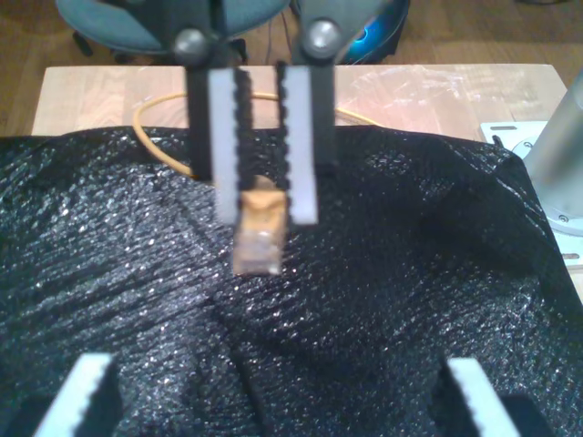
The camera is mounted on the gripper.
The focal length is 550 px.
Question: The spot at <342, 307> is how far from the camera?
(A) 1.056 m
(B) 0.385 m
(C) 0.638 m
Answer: (B)

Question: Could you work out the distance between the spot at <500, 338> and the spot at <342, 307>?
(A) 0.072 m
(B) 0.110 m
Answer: (B)

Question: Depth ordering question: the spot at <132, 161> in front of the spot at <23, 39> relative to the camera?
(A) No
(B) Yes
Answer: (B)

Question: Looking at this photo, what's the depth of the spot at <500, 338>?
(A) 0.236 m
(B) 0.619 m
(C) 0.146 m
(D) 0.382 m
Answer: (D)

